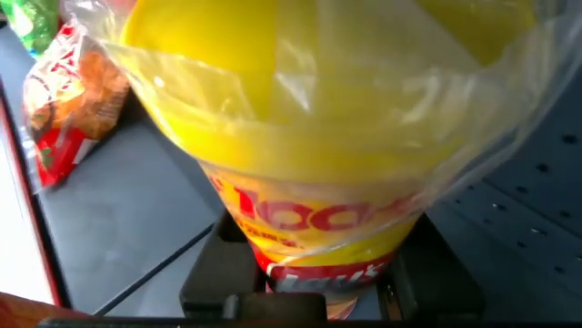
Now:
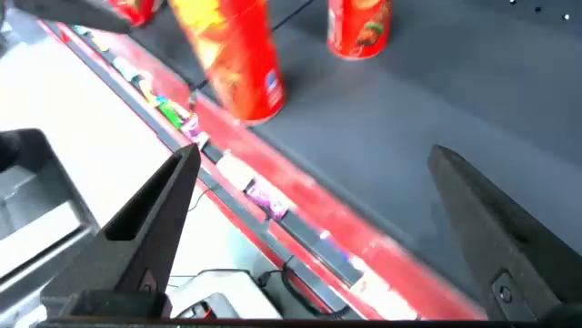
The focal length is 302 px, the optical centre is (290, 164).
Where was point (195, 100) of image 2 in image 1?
out of view
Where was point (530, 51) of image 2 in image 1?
out of view
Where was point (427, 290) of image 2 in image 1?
out of view
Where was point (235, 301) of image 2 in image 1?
out of view
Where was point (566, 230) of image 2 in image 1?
out of view
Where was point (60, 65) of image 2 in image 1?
hidden
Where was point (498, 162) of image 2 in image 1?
out of view
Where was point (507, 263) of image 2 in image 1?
on the gripper
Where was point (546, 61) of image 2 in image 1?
out of view
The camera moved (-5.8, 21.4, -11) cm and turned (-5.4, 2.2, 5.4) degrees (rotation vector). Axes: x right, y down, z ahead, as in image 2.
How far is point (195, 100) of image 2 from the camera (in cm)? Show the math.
Match in image 1: out of view, so can't triangulate
Depth by eye ≈ 34.5 cm
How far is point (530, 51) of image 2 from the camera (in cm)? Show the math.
Match in image 1: out of view, so can't triangulate
Depth by eye ≈ 30.5 cm
